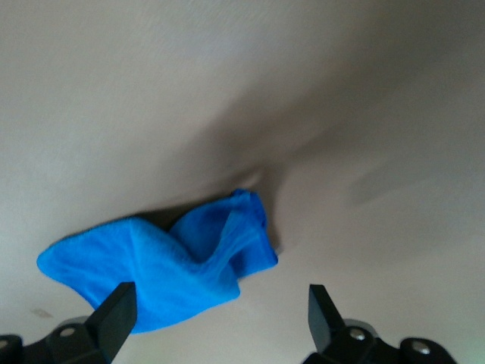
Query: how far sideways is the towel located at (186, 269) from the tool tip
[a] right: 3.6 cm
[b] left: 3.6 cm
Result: b
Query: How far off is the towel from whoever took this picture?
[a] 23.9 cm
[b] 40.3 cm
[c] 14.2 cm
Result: a
